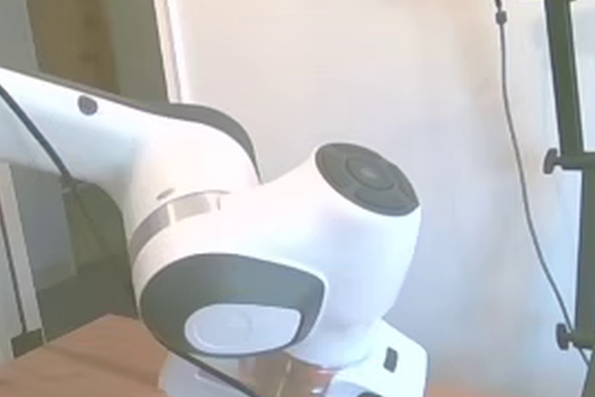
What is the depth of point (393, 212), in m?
0.500
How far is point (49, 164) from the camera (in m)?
0.555
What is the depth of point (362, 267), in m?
0.514
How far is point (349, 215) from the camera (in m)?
0.494
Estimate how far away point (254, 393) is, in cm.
64.3
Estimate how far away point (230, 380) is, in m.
0.643
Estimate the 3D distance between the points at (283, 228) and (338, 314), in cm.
7.4
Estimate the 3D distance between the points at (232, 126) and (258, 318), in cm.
15.3
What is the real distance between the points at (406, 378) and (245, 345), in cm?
14.3
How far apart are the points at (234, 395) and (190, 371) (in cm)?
3.8
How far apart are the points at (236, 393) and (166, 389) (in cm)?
5.8
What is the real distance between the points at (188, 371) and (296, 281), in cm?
18.0
